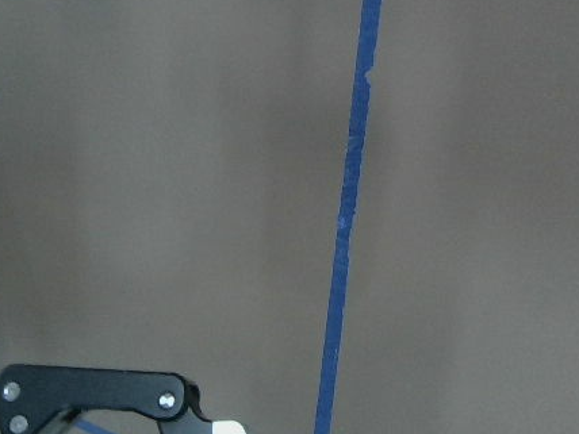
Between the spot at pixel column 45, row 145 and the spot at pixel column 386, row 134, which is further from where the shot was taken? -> The spot at pixel column 45, row 145
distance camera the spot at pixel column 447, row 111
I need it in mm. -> 299 mm
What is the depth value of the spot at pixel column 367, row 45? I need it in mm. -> 308 mm
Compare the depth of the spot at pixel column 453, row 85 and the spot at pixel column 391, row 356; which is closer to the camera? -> The spot at pixel column 453, row 85
